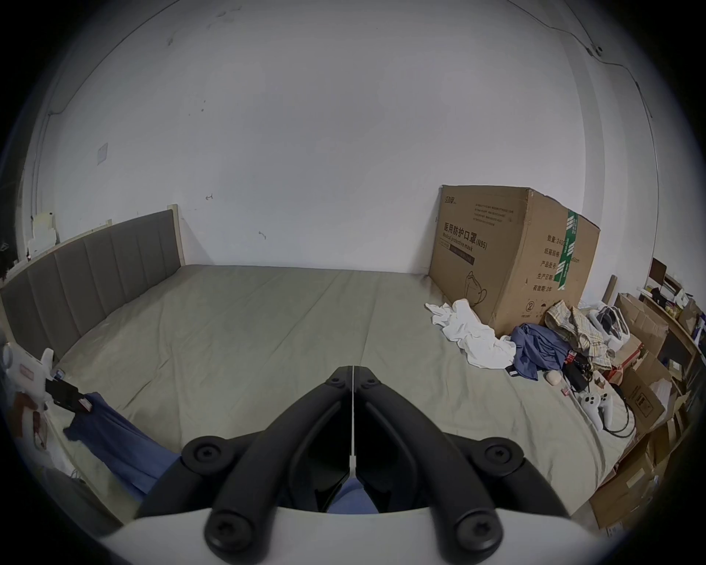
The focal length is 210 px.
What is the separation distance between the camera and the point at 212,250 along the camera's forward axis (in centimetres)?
106.3

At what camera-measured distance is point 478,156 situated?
0.877 metres

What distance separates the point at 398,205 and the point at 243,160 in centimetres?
84.8

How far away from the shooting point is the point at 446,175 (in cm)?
93.6

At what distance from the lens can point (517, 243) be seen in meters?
0.469

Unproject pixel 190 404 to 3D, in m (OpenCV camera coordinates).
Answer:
(-0.342, 0.256, 0.305)

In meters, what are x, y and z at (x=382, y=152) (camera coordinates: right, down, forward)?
(0.147, -0.643, 0.892)

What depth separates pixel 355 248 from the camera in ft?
3.585

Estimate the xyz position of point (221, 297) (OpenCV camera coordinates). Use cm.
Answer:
(-52.7, 5.5, 73.3)

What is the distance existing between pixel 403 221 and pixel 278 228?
2.154ft

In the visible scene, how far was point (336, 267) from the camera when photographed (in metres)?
1.131

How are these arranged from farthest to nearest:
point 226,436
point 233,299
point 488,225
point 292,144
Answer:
point 292,144
point 233,299
point 488,225
point 226,436

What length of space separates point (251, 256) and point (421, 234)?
94.5cm

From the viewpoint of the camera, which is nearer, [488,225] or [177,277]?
[488,225]

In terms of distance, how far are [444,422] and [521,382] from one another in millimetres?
288

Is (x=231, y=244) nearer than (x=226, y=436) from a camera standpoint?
No

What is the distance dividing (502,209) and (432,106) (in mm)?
731

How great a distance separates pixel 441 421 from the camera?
1.121ft

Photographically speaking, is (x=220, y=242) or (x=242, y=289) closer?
(x=242, y=289)

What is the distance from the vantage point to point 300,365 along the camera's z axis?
0.471 m

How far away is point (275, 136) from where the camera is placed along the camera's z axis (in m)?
0.839

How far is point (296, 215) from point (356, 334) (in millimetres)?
712

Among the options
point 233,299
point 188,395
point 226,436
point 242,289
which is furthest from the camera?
point 242,289
